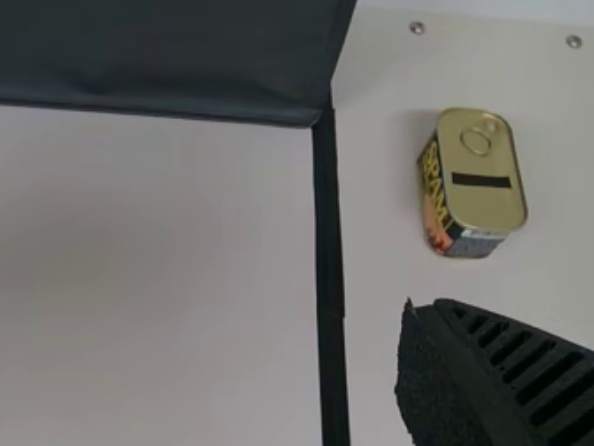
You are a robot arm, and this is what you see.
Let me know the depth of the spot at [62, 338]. About 43.2 cm from the camera.
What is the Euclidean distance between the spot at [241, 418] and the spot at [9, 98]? They're about 29.2 cm apart.
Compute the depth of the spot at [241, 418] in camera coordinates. I'd estimate 42.9 cm.
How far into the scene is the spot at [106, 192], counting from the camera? 49.1 cm or so.
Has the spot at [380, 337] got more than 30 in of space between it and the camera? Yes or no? No
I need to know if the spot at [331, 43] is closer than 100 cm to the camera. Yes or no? Yes
